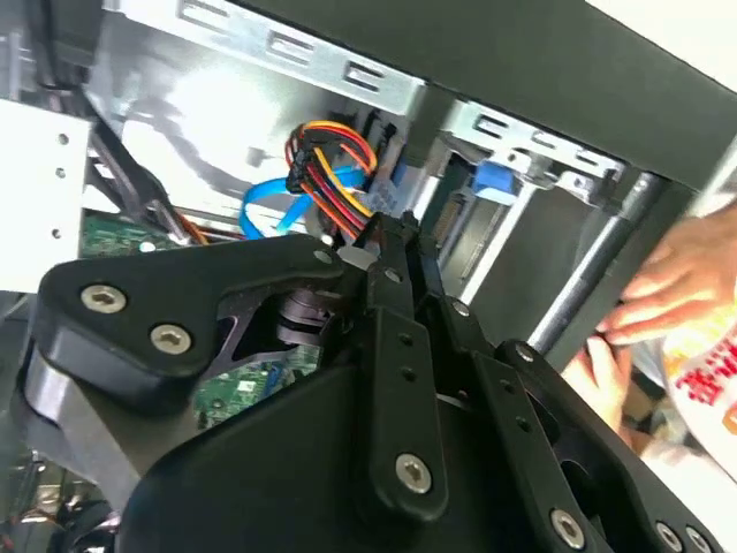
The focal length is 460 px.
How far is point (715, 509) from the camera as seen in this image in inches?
24.28

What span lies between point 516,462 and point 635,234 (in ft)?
0.504

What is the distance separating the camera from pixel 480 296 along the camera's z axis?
0.956 ft

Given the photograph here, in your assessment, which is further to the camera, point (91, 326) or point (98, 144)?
point (98, 144)

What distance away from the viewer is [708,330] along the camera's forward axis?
63.2cm

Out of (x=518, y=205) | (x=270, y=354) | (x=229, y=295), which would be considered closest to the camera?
(x=229, y=295)

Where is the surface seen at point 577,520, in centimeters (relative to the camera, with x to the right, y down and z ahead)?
(3.1, 3.7, 6.7)

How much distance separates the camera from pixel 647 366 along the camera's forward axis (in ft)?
2.358

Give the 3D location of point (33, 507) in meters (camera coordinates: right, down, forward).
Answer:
(-0.253, 0.178, 0.344)

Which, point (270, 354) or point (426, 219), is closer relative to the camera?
point (270, 354)

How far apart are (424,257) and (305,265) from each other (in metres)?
0.052

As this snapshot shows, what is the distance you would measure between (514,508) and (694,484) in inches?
30.06

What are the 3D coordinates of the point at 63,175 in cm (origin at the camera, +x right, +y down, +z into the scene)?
(-8.7, -2.9, 13.1)

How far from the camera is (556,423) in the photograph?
4.02 inches

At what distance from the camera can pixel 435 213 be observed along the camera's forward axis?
0.188 meters

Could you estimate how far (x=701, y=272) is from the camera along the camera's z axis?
0.406 m

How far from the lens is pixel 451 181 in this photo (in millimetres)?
182

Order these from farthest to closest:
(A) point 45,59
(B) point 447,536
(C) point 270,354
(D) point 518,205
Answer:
(D) point 518,205 > (A) point 45,59 > (C) point 270,354 > (B) point 447,536

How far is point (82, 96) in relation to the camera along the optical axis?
0.480ft

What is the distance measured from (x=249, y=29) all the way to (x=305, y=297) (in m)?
0.070

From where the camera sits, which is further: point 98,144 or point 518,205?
point 518,205

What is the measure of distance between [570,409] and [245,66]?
256 mm

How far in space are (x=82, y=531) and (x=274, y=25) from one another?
1.245 feet
